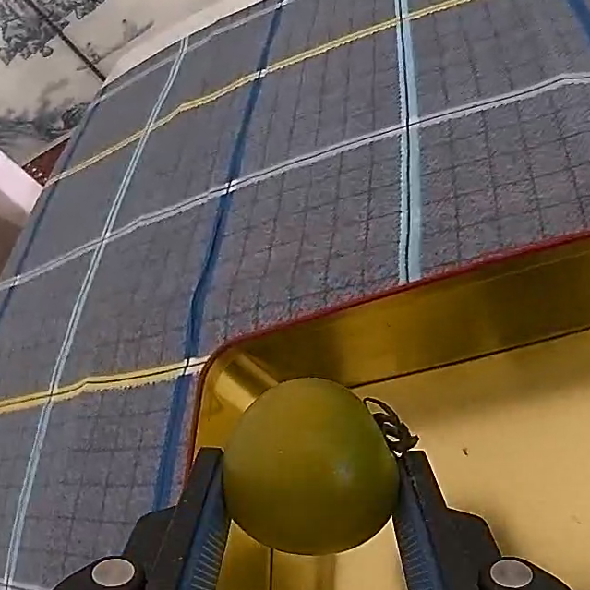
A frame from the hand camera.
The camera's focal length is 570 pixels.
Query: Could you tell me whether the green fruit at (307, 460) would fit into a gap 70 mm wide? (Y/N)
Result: Y
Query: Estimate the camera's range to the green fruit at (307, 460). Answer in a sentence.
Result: From where the picture was taken, the green fruit at (307, 460) is about 103 mm away.
